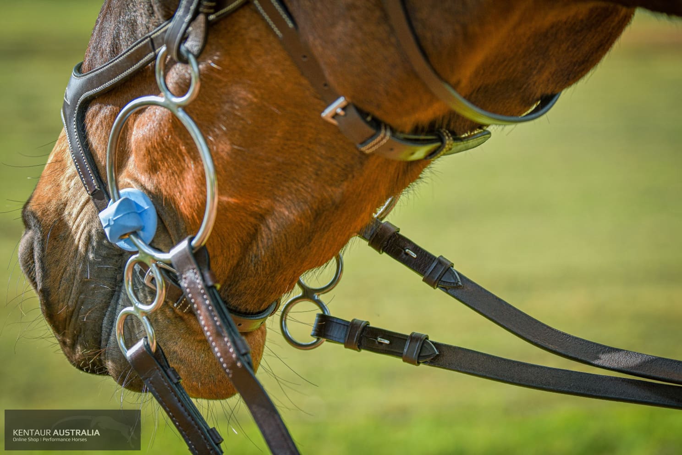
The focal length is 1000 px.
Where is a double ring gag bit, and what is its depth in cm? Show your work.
Location: (142, 246)
Endpoints: (125, 352), (185, 52)
Size in pixels = sqrt((185 - 125)**2 + (352 - 52)**2) = 306 px
Real size ~ 15.3 cm
Distance = focal length * real size / size in pixels = 1000 * 15.3 / 306 = 50.0 cm
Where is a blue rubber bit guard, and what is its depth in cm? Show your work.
Location: (129, 219)
Endpoints: (114, 243), (144, 193)
Size in pixels = sqrt((144 - 114)**2 + (243 - 193)**2) = 58 px
Real size ~ 3.0 cm
Distance = focal length * real size / size in pixels = 1000 * 3.0 / 58 = 51.7 cm
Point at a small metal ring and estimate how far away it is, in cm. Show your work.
Location: (156, 287)
Endpoints: (135, 253), (152, 312)
Size in pixels = sqrt((152 - 135)**2 + (312 - 253)**2) = 61 px
Real size ~ 3.1 cm
Distance = focal length * real size / size in pixels = 1000 * 3.1 / 61 = 50.8 cm
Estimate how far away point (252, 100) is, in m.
0.49
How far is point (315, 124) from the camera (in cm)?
48.7
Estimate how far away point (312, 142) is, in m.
0.49
